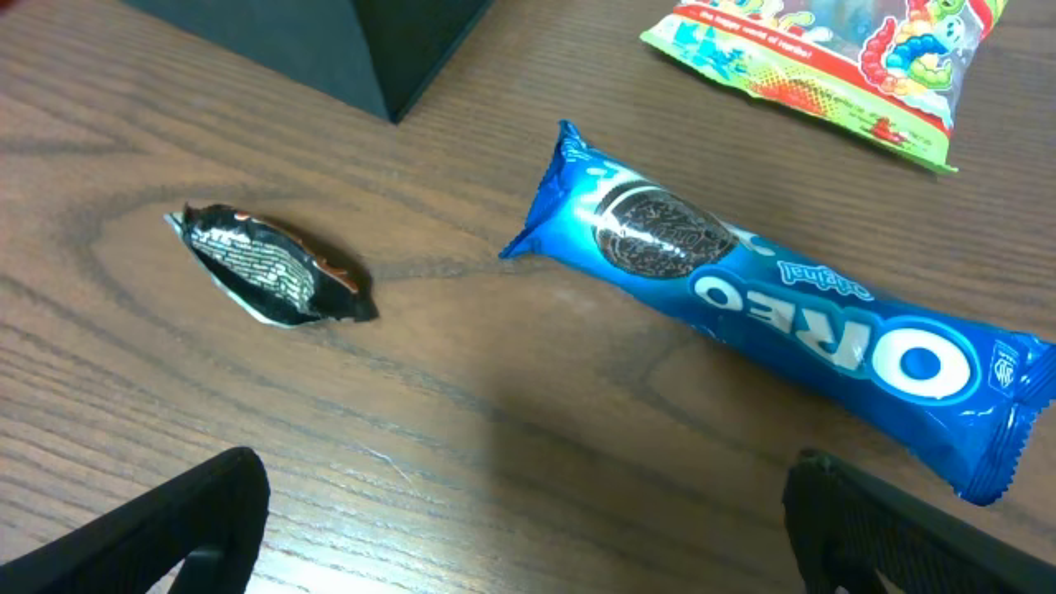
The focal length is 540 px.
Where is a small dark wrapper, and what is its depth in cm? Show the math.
Pixel: (281, 281)
Endpoints: (180, 213), (339, 319)
Apparent size = √((339 − 180)² + (319 − 213)²) = 191 px
Real size ≈ 7.2 cm
Depth = focal length × real size ÷ apparent size = 540 × 7.2 ÷ 191 = 20.4 cm
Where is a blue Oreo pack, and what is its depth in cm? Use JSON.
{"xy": [947, 378], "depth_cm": 16.1}
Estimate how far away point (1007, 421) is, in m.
0.157
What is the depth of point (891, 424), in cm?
17.1
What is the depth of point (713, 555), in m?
0.181
